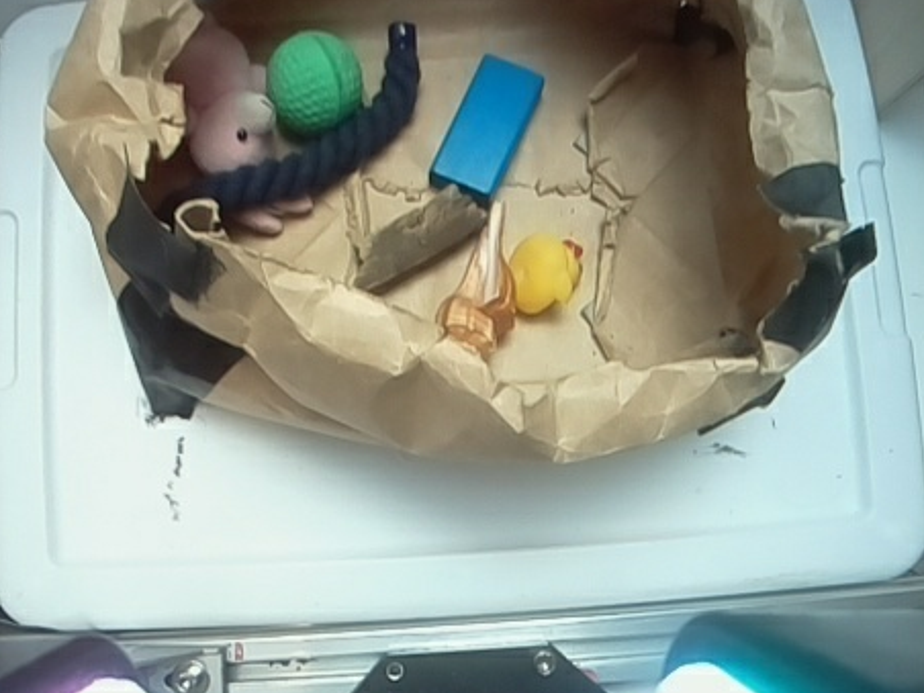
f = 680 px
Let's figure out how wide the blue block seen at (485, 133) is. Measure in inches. 1.1
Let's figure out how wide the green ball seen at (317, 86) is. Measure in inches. 1.5
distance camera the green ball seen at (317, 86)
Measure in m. 0.263
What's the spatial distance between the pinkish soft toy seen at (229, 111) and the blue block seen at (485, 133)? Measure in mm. 108
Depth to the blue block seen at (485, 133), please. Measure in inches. 11.3
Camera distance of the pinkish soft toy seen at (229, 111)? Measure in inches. 10.3
